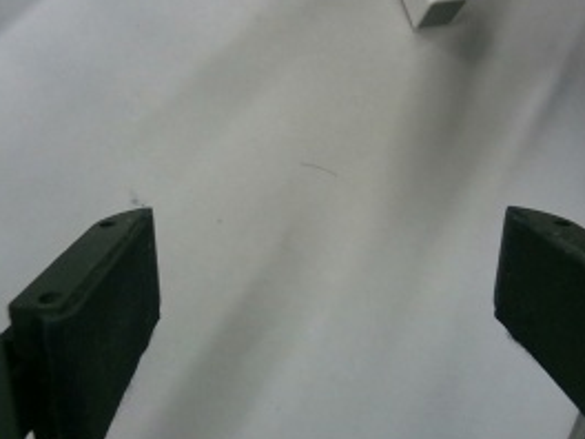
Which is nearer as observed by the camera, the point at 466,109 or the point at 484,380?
the point at 484,380

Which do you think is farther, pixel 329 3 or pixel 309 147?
pixel 329 3

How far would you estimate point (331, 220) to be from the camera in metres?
0.181

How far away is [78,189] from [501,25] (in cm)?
20.2

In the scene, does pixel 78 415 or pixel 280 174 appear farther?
pixel 280 174

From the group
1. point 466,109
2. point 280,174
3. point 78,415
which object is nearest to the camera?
point 78,415

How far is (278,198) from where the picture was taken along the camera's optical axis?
0.593 feet

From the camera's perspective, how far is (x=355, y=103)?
0.199 meters

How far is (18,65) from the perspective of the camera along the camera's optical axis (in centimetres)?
18.1

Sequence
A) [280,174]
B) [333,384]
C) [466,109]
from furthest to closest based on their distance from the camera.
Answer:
[466,109] → [280,174] → [333,384]

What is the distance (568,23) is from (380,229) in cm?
15.2

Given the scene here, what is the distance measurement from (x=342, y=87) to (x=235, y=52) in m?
0.047

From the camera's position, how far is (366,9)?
0.215m

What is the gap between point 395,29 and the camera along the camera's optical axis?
0.703ft

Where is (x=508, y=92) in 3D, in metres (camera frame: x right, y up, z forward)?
(0.097, 0.057, 0.214)

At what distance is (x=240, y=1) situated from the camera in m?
0.206

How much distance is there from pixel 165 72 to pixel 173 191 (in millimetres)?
51

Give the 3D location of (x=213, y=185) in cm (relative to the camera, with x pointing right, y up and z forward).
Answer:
(-2.9, 1.3, 17.8)

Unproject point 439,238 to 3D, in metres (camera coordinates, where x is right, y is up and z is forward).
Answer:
(0.057, -0.007, 0.186)

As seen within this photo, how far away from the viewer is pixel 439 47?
215 mm

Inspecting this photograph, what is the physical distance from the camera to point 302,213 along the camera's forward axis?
18.0 cm

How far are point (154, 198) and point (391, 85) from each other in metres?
0.109

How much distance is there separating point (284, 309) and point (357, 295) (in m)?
0.027
